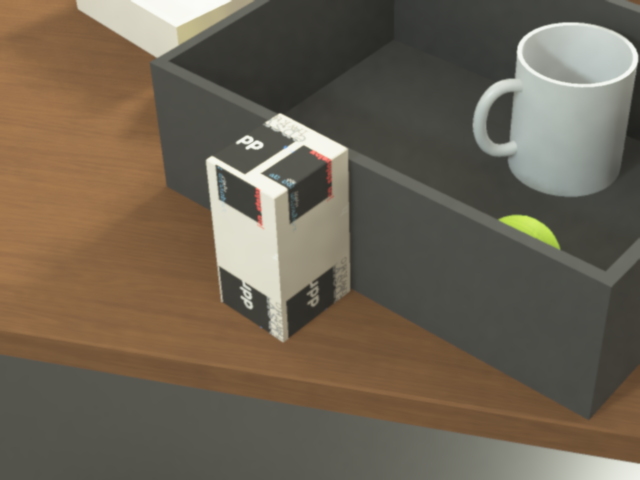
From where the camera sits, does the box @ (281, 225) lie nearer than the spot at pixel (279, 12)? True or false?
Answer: True.
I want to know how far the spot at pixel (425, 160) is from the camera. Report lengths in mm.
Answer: 1042 mm.
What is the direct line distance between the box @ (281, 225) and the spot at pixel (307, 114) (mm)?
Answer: 292 mm.
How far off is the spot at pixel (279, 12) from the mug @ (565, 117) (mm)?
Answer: 253 mm.
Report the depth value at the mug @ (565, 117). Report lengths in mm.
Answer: 953 mm.
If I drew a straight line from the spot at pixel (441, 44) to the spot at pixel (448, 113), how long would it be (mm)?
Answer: 89 mm.
